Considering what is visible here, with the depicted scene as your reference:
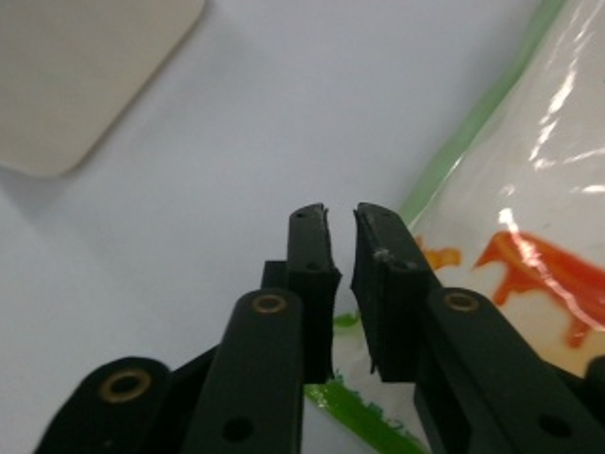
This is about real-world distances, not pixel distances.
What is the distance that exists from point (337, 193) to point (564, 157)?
3.06 inches

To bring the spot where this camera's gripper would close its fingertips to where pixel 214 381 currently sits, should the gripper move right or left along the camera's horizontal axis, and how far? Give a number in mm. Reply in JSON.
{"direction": "left", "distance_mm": 25}

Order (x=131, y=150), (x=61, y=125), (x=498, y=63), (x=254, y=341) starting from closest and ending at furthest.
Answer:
(x=254, y=341) < (x=498, y=63) < (x=61, y=125) < (x=131, y=150)

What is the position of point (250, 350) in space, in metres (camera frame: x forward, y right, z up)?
(0.060, -0.008, -0.018)

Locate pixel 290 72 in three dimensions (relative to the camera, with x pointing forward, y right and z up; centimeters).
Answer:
(18.9, -0.5, 7.1)

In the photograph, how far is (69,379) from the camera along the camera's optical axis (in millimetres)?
172

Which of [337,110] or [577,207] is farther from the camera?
[337,110]

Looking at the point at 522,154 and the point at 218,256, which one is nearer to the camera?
the point at 522,154

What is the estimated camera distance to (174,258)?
6.90 inches

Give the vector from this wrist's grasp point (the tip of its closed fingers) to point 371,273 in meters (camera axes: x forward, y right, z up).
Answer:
(-0.029, 0.001, -0.003)

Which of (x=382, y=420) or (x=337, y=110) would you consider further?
(x=337, y=110)

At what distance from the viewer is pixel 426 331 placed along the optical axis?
0.232 feet

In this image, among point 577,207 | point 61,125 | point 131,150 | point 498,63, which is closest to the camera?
point 577,207

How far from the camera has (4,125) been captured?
163mm

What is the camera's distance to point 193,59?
0.210m

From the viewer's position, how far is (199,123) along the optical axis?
0.642 feet

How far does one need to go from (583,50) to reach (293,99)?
4.41 inches

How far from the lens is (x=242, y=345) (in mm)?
62

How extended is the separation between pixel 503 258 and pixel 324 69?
0.376 feet

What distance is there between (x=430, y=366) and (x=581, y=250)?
2.60 inches

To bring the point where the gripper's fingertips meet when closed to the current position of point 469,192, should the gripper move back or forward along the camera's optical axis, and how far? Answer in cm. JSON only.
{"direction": "forward", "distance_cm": 2.4}

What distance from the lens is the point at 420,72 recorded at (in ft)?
0.554

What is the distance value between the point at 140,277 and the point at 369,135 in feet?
0.371

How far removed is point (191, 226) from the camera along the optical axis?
0.178 m

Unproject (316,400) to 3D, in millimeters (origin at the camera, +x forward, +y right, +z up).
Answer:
(134, 5, -57)

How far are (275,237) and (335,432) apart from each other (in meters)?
0.073

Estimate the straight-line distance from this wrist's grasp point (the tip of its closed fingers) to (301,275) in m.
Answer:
0.036
